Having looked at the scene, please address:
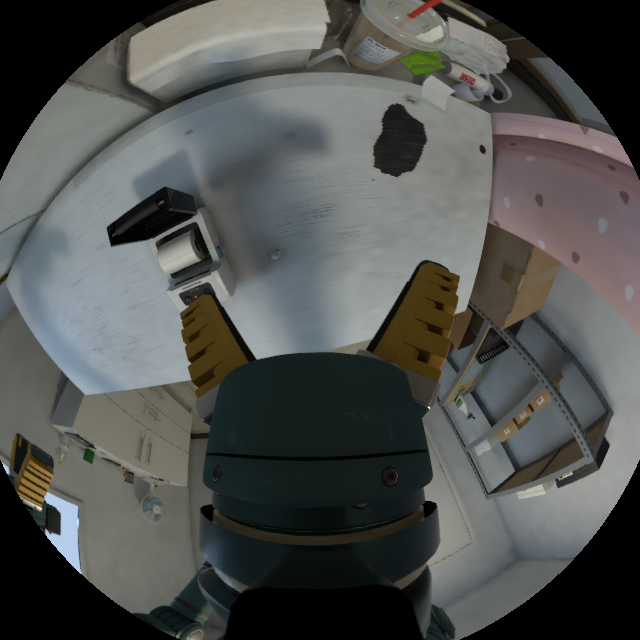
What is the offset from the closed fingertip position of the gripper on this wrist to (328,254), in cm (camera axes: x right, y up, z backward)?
(1.5, 8.0, -17.7)

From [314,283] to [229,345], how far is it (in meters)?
0.252

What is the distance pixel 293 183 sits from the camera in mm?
222

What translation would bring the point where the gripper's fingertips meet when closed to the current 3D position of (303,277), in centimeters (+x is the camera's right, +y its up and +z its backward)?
(-2.2, 4.9, -19.1)

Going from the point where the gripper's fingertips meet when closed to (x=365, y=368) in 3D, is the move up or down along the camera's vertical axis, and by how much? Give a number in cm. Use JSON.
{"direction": "down", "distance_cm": 2.6}

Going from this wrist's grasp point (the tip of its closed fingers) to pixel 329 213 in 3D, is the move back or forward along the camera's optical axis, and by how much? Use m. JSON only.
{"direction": "forward", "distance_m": 0.139}

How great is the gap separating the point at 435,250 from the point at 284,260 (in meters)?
0.262

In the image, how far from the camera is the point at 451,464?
1462 millimetres

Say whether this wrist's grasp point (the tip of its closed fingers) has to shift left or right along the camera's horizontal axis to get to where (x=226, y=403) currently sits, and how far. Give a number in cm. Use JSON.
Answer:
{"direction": "left", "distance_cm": 2.0}

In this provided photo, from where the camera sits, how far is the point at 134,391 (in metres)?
0.999

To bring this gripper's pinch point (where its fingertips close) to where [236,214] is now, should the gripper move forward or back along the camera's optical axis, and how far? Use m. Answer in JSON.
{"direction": "forward", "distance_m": 0.113}

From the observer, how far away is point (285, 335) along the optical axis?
371 mm

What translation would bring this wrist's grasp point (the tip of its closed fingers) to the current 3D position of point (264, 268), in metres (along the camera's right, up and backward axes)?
(-0.076, 0.059, -0.169)

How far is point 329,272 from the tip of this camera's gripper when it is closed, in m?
0.204

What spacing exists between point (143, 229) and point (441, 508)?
248.4cm

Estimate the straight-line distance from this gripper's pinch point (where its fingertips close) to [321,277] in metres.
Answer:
0.204

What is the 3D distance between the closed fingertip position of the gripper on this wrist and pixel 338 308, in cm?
24.4

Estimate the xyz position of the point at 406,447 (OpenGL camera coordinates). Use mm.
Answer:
(18, -27, -36)

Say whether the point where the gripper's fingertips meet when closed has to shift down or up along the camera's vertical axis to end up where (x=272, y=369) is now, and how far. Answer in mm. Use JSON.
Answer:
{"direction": "down", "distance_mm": 26}

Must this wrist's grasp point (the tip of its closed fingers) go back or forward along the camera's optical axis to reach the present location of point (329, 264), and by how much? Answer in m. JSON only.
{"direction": "forward", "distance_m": 0.187}
